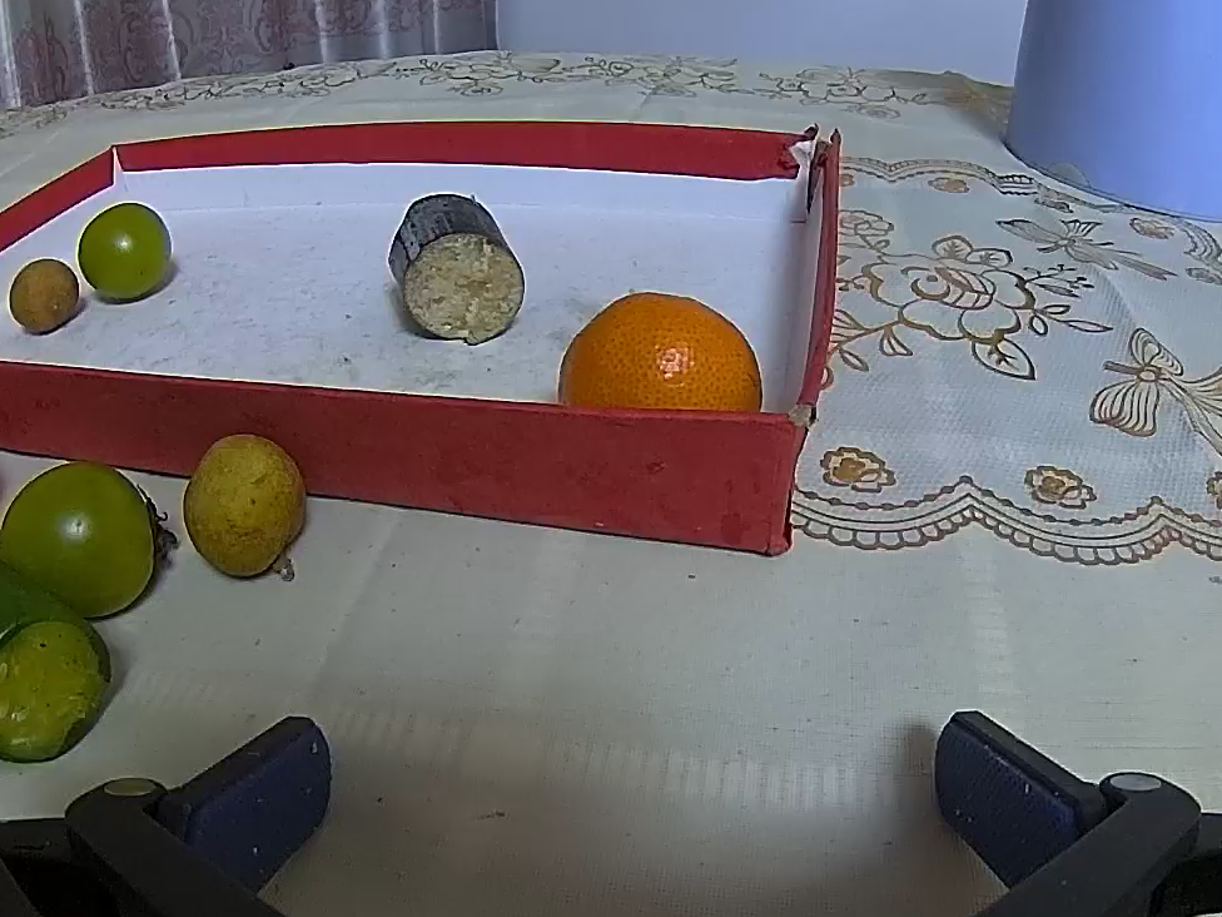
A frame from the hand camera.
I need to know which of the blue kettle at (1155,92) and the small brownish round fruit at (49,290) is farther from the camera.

The blue kettle

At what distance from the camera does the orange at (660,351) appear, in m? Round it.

About 0.19 m

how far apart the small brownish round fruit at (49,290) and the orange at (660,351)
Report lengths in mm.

About 231 mm

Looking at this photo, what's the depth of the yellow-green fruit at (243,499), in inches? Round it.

About 7 in

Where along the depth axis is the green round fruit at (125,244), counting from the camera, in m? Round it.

About 0.28 m

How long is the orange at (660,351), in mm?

About 39 mm

